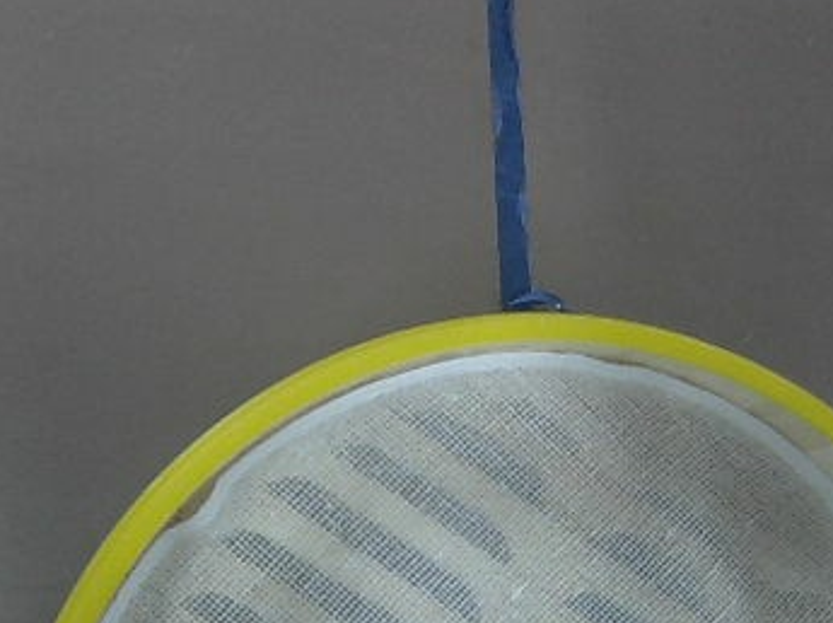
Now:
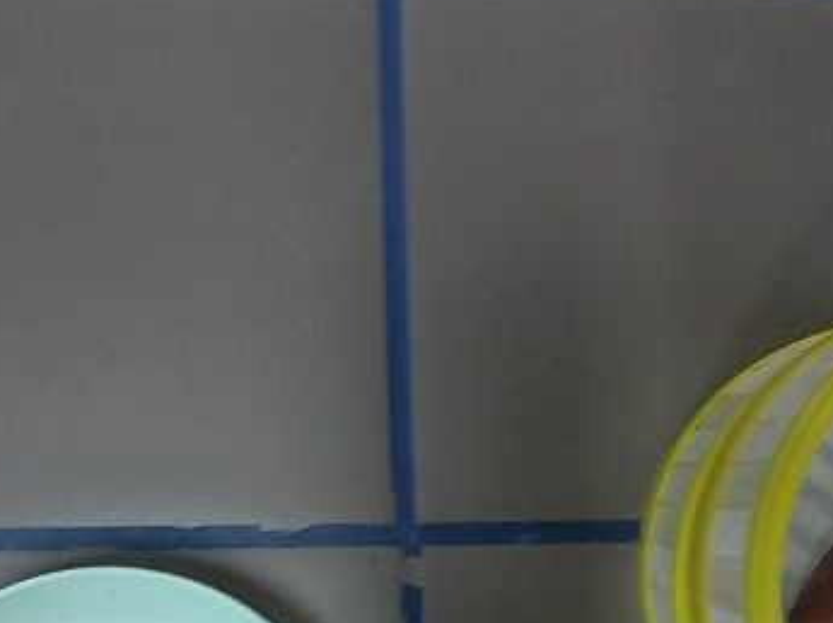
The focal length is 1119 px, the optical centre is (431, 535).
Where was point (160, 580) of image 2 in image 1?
out of view
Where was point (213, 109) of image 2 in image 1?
out of view
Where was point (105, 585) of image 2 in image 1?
out of view
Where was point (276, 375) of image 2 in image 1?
out of view
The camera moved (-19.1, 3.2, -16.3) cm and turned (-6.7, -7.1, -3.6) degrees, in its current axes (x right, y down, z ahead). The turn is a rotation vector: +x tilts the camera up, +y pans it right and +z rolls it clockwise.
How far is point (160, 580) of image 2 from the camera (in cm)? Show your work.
In image 1: out of view, so can't triangulate
Depth ~ 49.1 cm
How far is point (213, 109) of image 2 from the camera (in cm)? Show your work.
In image 1: out of view, so can't triangulate
Depth ~ 48.5 cm
